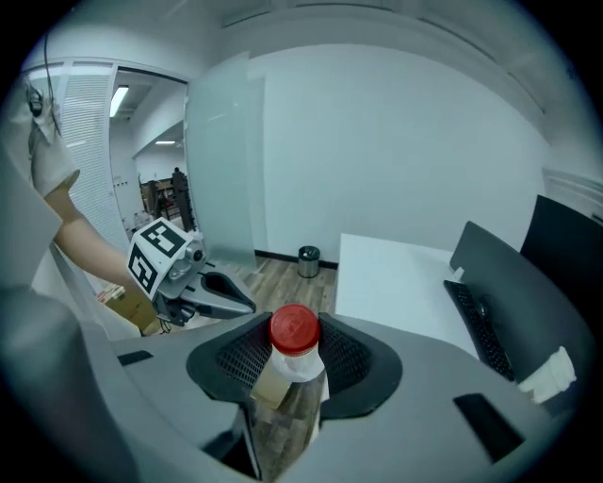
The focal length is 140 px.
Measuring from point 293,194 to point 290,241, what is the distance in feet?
1.863

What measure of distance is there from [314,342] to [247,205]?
58.01 inches

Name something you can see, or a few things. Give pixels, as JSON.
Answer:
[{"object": "plastic bottle", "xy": [297, 364]}]

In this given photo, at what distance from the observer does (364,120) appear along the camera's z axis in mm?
984

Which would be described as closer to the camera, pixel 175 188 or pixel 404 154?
pixel 404 154

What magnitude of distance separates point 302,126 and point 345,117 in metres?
0.405

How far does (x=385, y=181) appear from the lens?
1.162 m

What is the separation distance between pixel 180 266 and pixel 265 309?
1.201 metres

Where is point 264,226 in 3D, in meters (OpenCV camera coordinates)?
(-0.439, -0.192, 1.747)

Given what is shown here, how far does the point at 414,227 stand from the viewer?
124.7 centimetres

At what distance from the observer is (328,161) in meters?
1.241

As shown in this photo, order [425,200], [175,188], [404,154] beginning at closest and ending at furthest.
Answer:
[404,154] → [425,200] → [175,188]

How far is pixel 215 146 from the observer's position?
3.940 ft

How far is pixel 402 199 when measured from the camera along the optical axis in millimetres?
1176

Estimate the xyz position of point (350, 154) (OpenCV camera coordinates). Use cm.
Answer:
(46.3, -80.9, 115.5)

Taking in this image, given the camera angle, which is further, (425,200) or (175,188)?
(175,188)

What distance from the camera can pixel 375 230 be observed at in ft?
4.569

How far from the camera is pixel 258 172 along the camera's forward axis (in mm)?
1422
